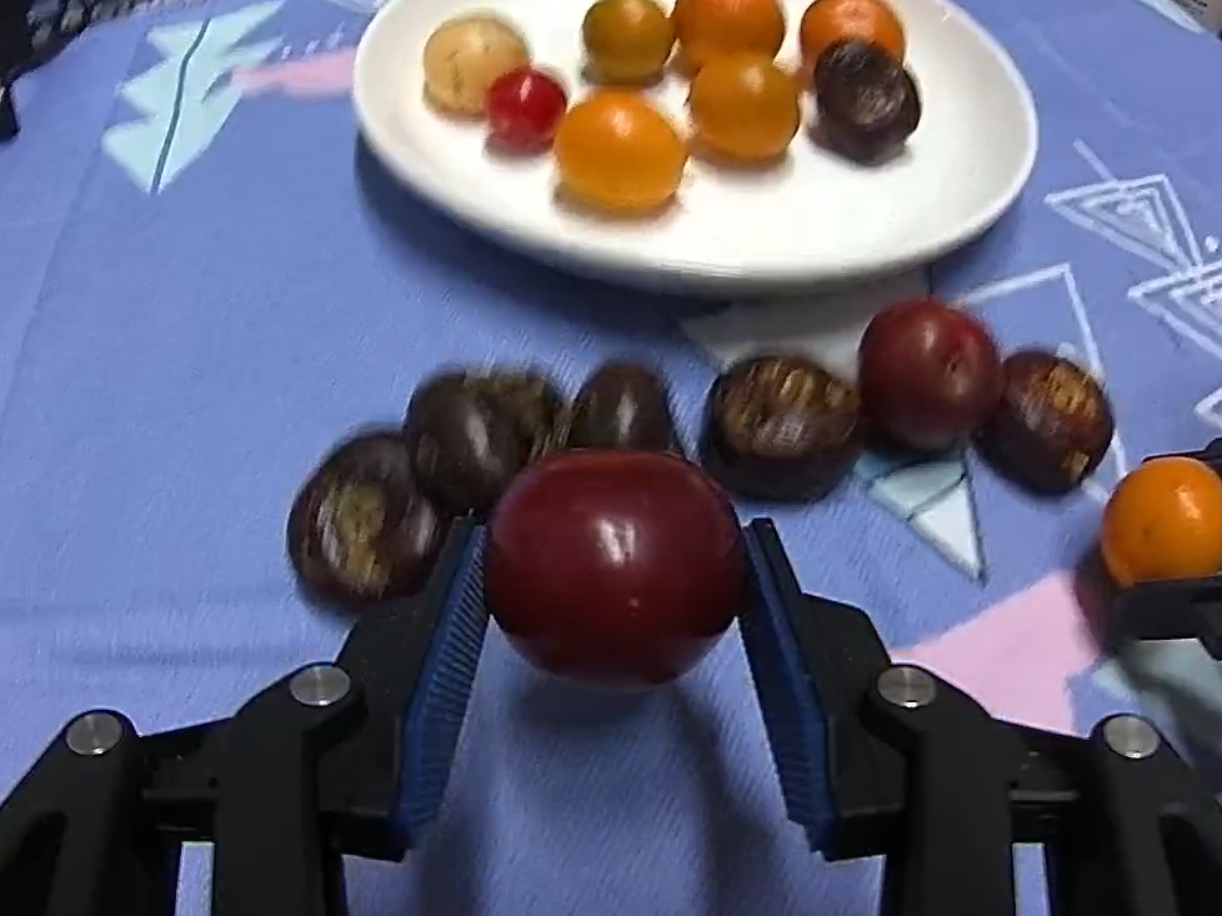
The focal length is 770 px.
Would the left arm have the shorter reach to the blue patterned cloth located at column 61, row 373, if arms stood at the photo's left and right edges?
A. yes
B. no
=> A
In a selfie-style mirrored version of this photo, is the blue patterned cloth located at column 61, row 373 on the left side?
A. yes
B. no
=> B
